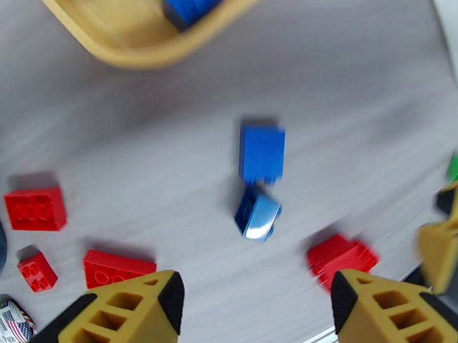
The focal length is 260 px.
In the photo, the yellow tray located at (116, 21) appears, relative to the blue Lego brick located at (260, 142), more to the left.
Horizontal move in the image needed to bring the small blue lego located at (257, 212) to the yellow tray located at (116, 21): left.
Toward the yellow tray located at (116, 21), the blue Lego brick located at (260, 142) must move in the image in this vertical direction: up.
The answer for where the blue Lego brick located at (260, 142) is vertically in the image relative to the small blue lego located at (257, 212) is up.
